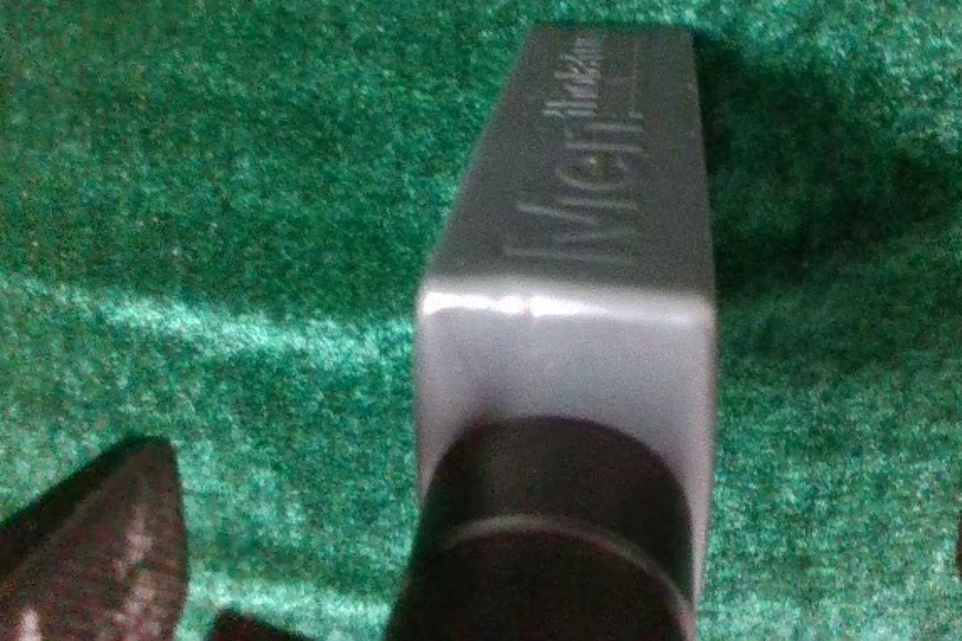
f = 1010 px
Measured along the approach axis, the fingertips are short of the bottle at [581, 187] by 2 centimetres.
